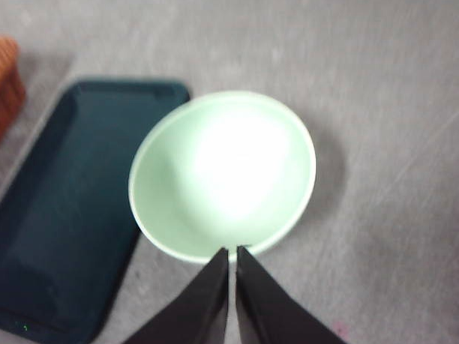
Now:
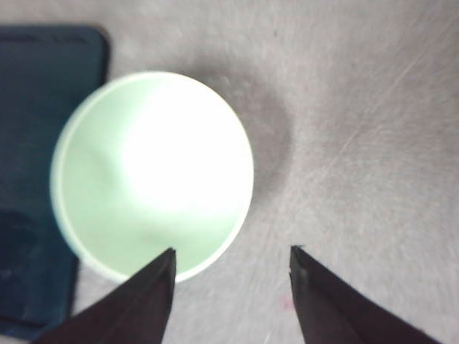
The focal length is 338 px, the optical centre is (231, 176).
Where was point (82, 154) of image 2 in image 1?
[158, 158]
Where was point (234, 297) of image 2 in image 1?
hidden
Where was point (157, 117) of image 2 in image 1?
[224, 144]
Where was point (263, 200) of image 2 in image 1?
[317, 219]
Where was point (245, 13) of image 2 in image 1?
[307, 75]
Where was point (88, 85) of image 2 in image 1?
hidden
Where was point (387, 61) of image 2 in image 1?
[433, 110]
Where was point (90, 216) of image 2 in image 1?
[153, 211]
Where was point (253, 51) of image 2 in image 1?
[312, 101]
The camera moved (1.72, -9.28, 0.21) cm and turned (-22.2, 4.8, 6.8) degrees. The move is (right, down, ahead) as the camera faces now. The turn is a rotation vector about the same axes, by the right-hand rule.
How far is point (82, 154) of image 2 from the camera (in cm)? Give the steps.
Same point in image 1: (158, 158)
Lens distortion: small
Corrected for the turn = (158, 158) rotated by (22.2, -4.8, -6.8) degrees = (108, 27)
Shift in y = 27 − 154 = -127 px
Pixels from centre = 27 − 176 = -149 px
Depth = (focal length × move down − pixels from centre × move ahead) / shift = (338 × (-9.28) − (-149) × 0.21) / (-127) = (-3136.64 − (-31.29)) / (-127) = -3105.35 / (-127) = 24.5 cm
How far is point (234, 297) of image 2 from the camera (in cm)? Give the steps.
Same point in image 1: hidden, so can't triangulate
Depth ≈ 25.5 cm
